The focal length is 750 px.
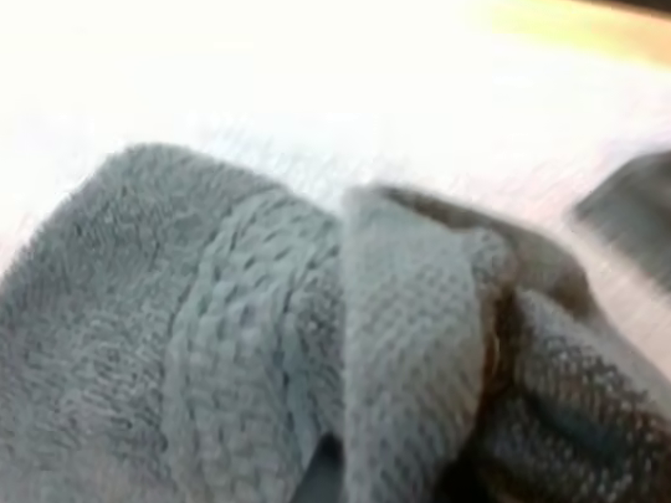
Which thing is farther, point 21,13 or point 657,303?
point 21,13

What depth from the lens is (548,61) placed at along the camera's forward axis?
1.768 ft

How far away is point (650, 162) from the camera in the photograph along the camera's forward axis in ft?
1.62

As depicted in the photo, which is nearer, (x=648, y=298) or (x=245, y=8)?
(x=648, y=298)

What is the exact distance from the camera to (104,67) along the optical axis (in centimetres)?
57.9

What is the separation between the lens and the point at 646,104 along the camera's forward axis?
0.52m

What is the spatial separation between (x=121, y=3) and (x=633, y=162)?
1.317ft

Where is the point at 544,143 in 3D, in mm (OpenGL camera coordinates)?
(141, 73, -512)

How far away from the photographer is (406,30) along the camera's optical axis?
0.56 meters

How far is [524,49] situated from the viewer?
1.789 feet

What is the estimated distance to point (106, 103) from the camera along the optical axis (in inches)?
22.26

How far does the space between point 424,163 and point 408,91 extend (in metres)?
0.06

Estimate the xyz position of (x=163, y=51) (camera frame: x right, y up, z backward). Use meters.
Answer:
(-0.130, 0.151, -0.579)

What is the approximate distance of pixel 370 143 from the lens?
1.723 feet

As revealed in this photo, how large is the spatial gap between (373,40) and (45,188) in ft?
0.85

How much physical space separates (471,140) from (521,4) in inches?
4.96

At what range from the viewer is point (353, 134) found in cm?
53.0

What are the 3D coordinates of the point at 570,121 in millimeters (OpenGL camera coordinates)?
(160, 89, -517)

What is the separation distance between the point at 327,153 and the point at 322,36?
10.0 centimetres

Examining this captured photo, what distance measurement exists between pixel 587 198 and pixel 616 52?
123 millimetres
